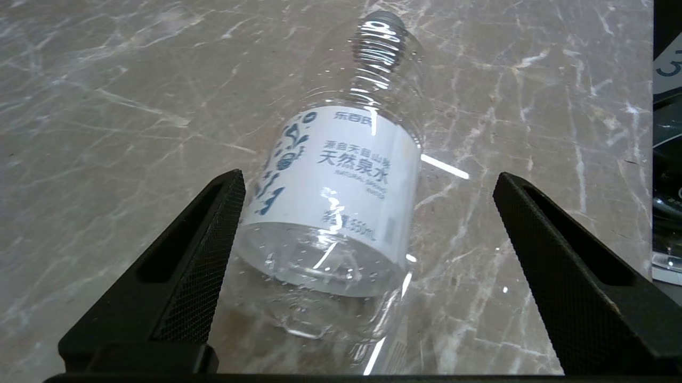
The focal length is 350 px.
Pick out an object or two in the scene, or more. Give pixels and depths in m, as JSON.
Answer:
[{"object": "bottle", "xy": [341, 181], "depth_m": 0.113}]

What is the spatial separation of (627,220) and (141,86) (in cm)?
30.3

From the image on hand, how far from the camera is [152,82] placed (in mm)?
226

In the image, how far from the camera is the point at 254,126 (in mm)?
210

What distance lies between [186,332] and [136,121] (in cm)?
17.9

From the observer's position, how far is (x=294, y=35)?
10.36 inches

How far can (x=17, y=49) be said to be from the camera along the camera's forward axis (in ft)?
0.769

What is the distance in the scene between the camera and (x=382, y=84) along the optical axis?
155 millimetres

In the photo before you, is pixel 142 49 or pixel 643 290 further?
pixel 142 49

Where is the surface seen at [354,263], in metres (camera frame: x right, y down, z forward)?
(0.004, 0.021, 0.109)

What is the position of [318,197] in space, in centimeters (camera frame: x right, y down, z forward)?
(-0.7, 0.0, 10.9)

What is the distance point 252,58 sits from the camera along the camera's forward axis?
9.68 inches

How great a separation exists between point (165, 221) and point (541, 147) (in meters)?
0.223

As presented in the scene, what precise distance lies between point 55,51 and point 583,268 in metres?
0.318

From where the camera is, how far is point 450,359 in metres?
0.145

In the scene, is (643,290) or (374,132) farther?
(374,132)

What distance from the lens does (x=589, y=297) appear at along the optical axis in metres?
0.070
